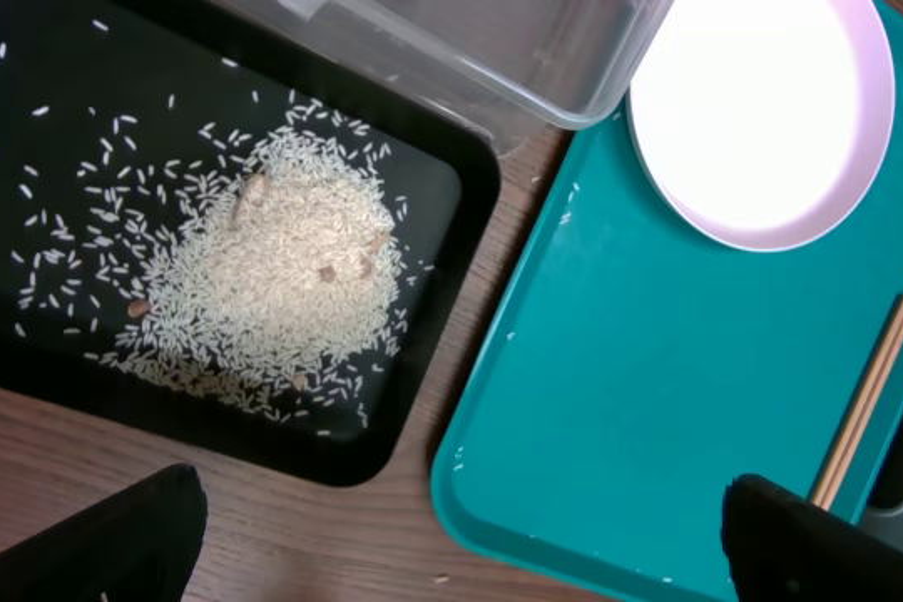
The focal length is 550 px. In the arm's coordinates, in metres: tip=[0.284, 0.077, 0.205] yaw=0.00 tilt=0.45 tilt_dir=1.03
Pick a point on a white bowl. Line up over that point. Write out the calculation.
White bowl: pixel (763, 89)
Where the gripper would land: (371, 336)
Offset right in the picture ≈ 0.247 m
Offset up in the picture ≈ 0.153 m
Picture right, in the arm's axes = (cos(yaw), sin(yaw)) = (cos(0.00), sin(0.00)) = (1.000, 0.000)
Picture up, in the arm's axes = (-sin(yaw), cos(yaw)) = (0.000, 1.000)
Move = offset right × picture right + offset up × picture up = 0.247 × (1.000, 0.000) + 0.153 × (0.000, 1.000) = (0.247, 0.153) m
Target = tip + move = (0.284, 0.077) + (0.247, 0.153) = (0.531, 0.230) m
Length of the move = √(0.247² + 0.153²) = 0.291 m
Lined up to begin with (within 0.02 m)? 0.291 ≥ 0.02, so no
